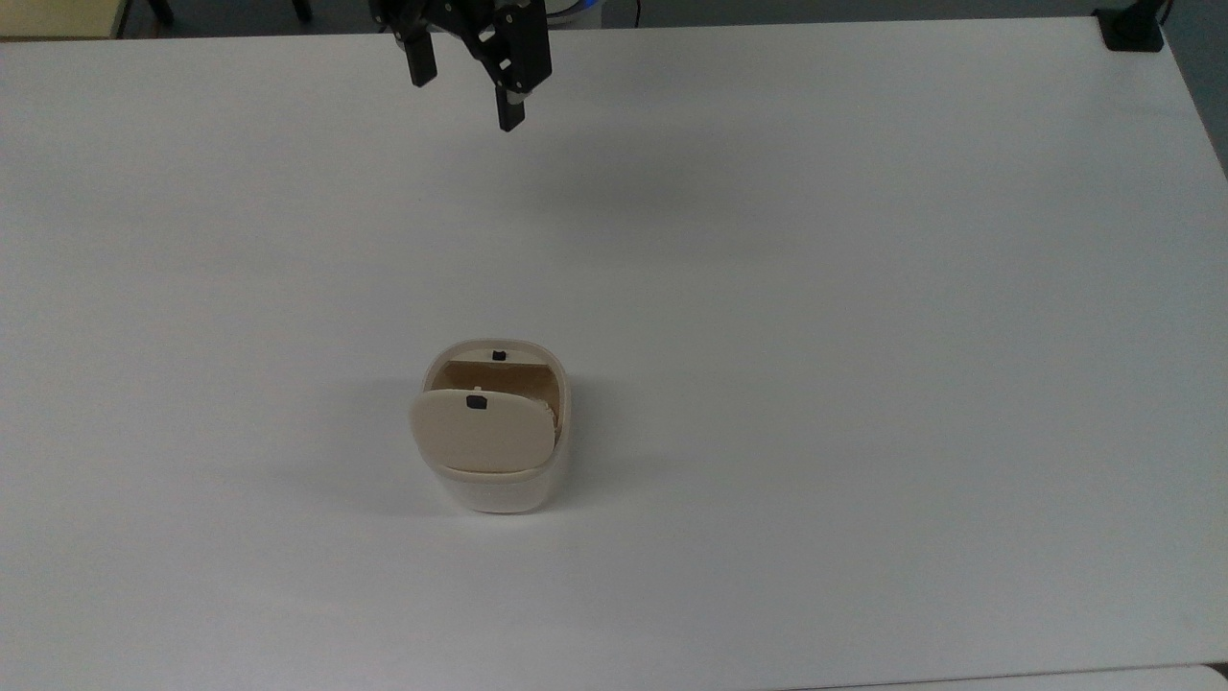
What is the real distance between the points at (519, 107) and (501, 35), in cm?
5.0
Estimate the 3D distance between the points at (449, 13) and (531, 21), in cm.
5.7
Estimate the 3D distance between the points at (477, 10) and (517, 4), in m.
0.031
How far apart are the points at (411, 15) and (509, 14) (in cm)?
9.2
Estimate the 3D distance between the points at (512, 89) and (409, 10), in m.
0.088
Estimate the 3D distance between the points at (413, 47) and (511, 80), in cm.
9.5
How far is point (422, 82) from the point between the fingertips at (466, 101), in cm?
4.0
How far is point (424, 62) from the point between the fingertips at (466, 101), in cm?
4.3
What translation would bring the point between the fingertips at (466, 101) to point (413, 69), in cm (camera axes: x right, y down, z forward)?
-3.9, -2.2, -0.5
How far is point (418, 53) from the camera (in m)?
0.633
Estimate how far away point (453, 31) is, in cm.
58.1
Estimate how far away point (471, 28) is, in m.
0.563
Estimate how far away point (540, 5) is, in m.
0.547
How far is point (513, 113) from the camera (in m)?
0.609
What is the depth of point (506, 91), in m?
0.596
